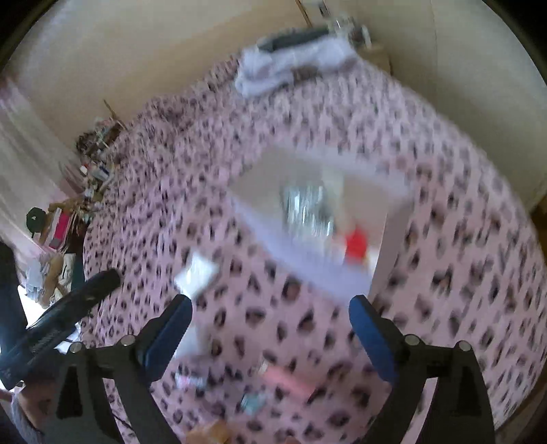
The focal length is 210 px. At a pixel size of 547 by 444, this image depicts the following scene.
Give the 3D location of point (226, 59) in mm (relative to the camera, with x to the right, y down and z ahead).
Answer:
(-228, -953, 815)

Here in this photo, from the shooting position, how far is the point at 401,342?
0.066 metres

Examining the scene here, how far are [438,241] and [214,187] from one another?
0.512 meters

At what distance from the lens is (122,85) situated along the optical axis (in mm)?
974

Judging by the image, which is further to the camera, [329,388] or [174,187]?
[174,187]

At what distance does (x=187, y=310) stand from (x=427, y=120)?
62.3cm

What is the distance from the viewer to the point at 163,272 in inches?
18.91

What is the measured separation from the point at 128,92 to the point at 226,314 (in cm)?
172.4

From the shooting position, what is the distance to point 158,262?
1.639ft

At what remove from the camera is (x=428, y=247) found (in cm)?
26.7

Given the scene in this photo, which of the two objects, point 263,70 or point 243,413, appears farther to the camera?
point 263,70

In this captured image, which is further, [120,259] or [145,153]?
[145,153]

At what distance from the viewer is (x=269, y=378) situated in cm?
27.8

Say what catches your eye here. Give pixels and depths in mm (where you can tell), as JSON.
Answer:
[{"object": "flat packet", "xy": [198, 273], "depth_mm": 401}, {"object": "white cardboard box", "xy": [308, 219]}]

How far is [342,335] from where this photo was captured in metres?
0.277

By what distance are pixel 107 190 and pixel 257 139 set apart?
96.7 cm

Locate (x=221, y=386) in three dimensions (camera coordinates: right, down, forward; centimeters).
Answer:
(-8.9, 28.1, 31.4)

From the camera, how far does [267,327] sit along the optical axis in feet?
1.076
